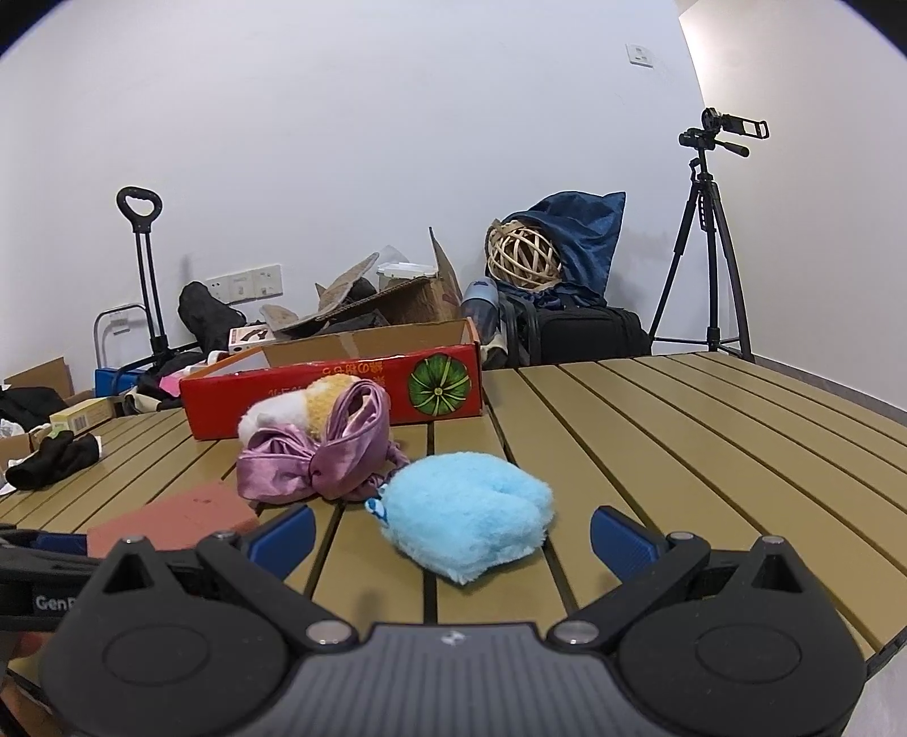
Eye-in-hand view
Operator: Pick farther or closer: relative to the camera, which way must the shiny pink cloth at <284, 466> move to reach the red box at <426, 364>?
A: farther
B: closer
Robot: A
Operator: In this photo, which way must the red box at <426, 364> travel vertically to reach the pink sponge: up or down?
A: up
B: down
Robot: B
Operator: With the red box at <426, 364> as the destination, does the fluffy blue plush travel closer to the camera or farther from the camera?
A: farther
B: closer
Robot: A
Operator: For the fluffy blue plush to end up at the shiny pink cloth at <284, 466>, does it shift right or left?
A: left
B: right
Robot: A
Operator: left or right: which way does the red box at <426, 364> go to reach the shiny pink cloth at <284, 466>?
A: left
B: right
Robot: A
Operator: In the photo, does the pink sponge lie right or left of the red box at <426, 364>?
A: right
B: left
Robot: B
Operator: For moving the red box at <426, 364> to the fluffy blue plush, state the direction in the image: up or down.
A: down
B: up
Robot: A
